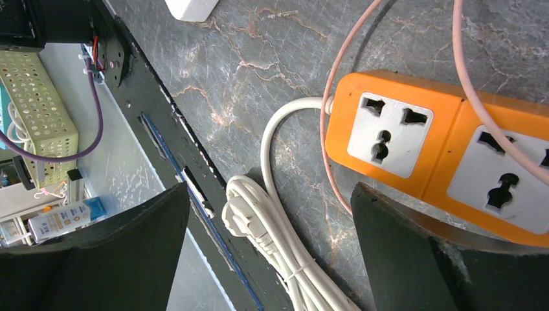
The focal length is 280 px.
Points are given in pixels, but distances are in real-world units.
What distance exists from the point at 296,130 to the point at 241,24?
9.3 centimetres

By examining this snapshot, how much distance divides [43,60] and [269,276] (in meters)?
0.74

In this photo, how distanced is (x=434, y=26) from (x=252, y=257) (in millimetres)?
251

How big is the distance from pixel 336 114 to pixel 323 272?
5.21 inches

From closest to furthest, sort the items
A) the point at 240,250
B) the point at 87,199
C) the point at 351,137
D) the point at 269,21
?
the point at 351,137 → the point at 269,21 → the point at 240,250 → the point at 87,199

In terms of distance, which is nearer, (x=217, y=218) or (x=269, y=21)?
(x=269, y=21)

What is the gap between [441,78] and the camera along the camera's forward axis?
13.7cm

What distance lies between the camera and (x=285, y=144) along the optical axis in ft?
0.72

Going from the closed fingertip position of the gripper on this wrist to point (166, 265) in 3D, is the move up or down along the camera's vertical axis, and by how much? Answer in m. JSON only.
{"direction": "down", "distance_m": 0.028}

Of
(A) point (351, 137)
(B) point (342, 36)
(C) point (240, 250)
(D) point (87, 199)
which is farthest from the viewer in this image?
(D) point (87, 199)

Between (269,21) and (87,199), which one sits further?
(87,199)

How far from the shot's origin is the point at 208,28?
0.793ft

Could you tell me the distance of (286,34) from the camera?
191 millimetres

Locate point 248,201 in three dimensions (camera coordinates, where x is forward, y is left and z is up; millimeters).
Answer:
(224, 19, -36)

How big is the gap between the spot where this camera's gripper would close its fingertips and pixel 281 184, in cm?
8.5

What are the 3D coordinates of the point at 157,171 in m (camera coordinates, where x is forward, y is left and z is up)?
(0.381, 0.158, -0.020)

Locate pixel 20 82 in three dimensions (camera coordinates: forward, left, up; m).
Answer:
(0.610, 0.555, 0.162)

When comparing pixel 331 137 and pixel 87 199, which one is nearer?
pixel 331 137

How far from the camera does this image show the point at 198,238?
14.00 inches

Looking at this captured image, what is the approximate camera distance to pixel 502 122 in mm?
102

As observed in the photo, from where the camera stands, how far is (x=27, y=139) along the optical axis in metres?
0.64

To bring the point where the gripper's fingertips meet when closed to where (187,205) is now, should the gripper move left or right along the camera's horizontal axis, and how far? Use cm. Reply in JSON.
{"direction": "left", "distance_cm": 4.3}

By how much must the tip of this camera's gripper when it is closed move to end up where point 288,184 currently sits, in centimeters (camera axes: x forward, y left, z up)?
(7.9, -1.4, -0.6)

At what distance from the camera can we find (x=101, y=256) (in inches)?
2.84

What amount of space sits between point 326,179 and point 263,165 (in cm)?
5.6

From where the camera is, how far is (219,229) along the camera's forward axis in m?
0.32

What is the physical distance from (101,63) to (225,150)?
27.1 cm
